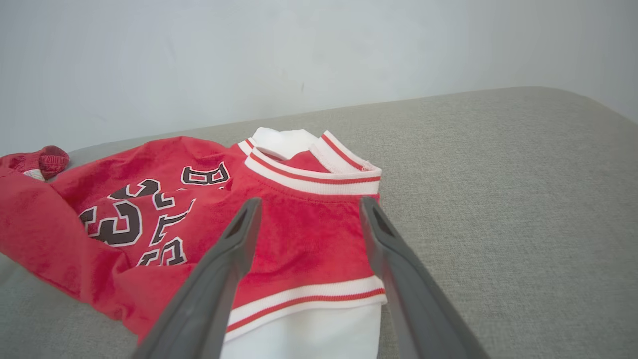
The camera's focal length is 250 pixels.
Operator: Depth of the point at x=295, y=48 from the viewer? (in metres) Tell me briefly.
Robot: The estimated depth of the point at x=295, y=48 from the camera is 0.481 metres.
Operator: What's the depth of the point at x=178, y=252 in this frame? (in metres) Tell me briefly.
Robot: Seen from the camera, the point at x=178, y=252 lies at a depth of 0.173 metres.
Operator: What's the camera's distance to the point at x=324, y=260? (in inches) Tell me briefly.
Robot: From the lens, the point at x=324, y=260 is about 6.5 inches away.
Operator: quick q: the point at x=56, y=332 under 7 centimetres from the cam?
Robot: nope
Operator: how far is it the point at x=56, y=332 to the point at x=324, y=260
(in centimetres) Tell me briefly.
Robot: The 3D distance between the point at x=56, y=332 and the point at x=324, y=260 comes to 21.9 centimetres.
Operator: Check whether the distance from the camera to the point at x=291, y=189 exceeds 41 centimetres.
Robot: nope
